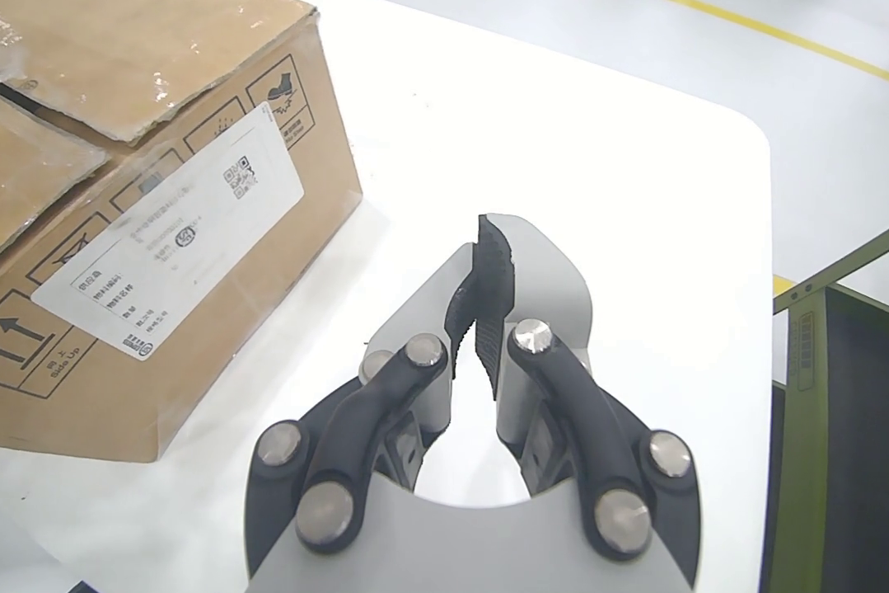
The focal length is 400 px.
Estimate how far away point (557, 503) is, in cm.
6.0
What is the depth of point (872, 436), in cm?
45.7
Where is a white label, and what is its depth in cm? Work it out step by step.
Location: (170, 229)
Endpoints: (84, 330), (284, 146)
Span in pixels = √((284 - 84)² + (330 - 146)²) = 272 px
True span ≈ 12.7 cm
Depth = focal length × true span / span in pixels = 400 × 12.7 / 272 = 18.7 cm
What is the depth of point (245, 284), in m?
0.248
